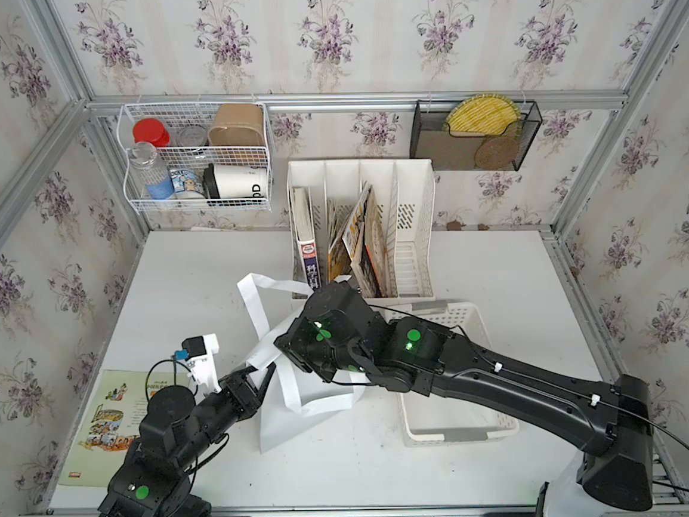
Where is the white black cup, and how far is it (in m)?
(219, 181), 0.938 m
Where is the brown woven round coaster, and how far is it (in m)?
(491, 153), 0.987 m
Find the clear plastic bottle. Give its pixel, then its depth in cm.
(151, 175), 92.8 cm
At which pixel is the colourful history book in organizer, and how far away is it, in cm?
(373, 265), 94.6 cm
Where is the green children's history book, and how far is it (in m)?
(99, 441), 0.854 m
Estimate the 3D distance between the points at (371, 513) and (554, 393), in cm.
48.6
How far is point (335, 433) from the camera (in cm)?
86.6
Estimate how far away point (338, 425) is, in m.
0.876
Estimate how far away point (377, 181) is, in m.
1.041
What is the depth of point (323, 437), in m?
0.865
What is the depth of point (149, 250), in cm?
119.8
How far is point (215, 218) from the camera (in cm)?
124.2
